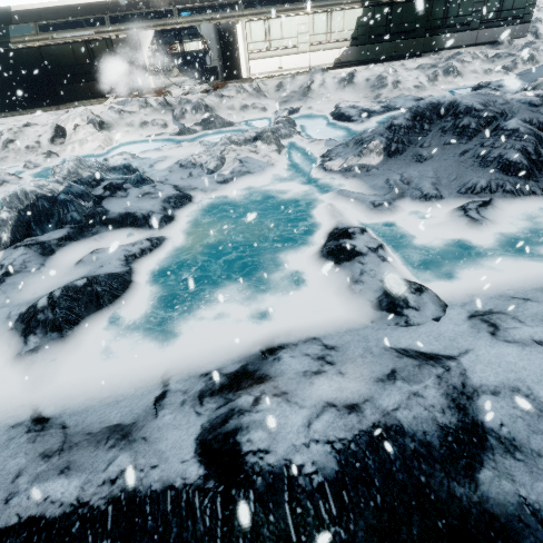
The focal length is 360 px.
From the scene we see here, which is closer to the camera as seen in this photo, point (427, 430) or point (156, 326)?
point (427, 430)

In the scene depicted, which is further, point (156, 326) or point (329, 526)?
point (156, 326)

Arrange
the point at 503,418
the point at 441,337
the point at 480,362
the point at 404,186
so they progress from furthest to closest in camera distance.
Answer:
1. the point at 404,186
2. the point at 441,337
3. the point at 480,362
4. the point at 503,418

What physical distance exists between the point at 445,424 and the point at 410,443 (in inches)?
16.6

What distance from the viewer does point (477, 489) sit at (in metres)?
2.86

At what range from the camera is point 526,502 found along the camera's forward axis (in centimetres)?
277

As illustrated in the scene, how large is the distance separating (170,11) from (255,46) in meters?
7.39

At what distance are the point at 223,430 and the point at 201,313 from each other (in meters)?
2.63

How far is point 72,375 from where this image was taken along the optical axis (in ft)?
15.8

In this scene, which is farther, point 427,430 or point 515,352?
point 515,352

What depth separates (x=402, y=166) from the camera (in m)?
9.48

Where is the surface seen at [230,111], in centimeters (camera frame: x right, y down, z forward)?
(-201, -772, 1807)

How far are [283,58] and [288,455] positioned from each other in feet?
76.5

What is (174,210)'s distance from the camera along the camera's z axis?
29.4 feet

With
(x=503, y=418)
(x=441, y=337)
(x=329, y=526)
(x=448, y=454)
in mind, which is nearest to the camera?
(x=329, y=526)

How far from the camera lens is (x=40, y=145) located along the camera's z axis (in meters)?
15.4

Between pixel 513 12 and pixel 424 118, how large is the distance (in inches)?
818

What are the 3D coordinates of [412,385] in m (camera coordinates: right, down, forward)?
(1.46, 1.20, 3.66)

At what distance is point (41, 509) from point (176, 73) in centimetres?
2999

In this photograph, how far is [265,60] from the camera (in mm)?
21615

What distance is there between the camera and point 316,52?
72.3 feet

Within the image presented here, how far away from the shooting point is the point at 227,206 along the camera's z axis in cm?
951

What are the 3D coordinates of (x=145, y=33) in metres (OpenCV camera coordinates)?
(-6.56, -12.18, 19.30)
